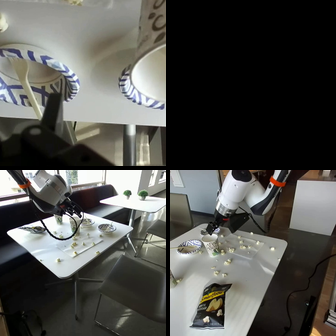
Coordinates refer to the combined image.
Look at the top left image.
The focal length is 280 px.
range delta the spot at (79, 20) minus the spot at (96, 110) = -0.210 m
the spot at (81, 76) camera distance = 0.418 m
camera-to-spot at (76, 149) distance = 0.096 m
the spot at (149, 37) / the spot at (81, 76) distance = 0.247 m
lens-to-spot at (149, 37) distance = 0.175 m
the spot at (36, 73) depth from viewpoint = 0.422 m
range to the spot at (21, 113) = 0.559 m
